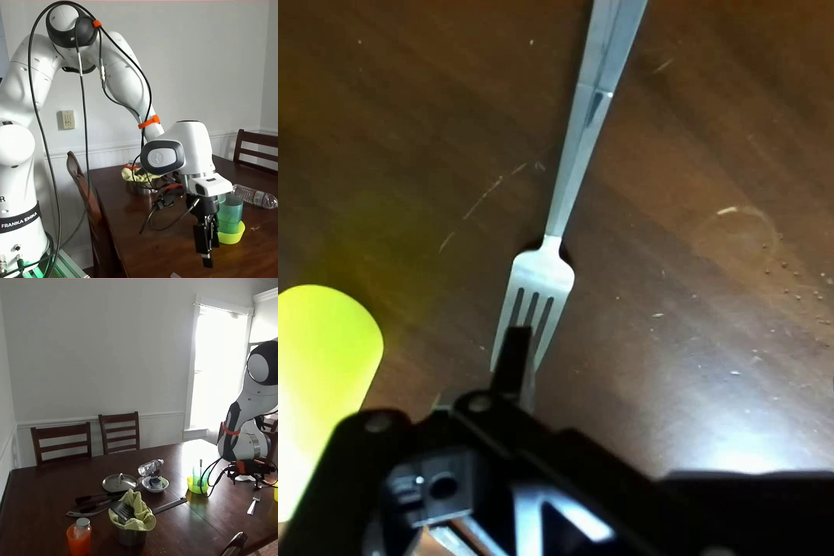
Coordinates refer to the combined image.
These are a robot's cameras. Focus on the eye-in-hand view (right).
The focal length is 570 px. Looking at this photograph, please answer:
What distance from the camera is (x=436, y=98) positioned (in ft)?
0.72

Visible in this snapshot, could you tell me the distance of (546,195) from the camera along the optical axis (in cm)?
23.3

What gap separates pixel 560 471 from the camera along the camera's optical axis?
8.8cm

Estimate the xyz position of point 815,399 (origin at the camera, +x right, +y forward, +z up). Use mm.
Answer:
(125, 267, -58)

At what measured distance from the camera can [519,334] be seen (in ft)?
0.49

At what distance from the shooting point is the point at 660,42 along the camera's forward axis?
194 millimetres

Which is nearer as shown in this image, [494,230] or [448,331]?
[494,230]

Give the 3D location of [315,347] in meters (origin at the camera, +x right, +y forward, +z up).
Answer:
(-0.102, 0.246, -0.030)

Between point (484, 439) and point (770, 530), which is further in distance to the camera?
point (484, 439)

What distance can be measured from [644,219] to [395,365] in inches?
6.15

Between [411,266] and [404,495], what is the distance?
172 mm

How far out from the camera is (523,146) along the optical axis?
22.3cm

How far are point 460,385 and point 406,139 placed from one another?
13.4 centimetres

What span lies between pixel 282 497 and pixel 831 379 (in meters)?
0.25

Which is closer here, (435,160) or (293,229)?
(435,160)

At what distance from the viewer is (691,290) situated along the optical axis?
0.25 metres

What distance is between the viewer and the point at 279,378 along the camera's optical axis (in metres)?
0.23
